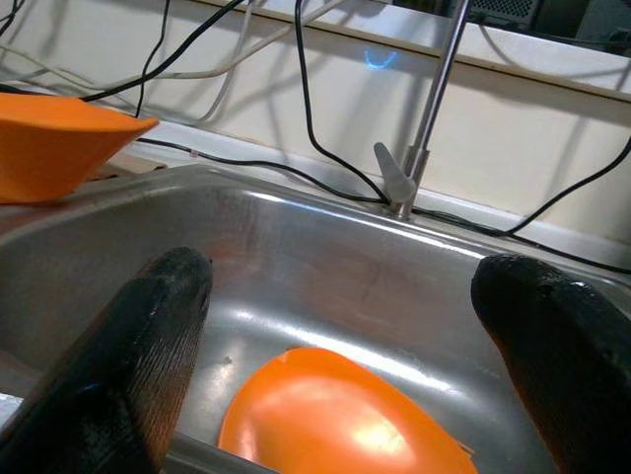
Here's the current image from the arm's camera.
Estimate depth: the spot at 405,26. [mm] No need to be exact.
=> 464
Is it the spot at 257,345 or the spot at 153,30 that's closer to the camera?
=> spot at 257,345
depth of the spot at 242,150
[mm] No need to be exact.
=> 562
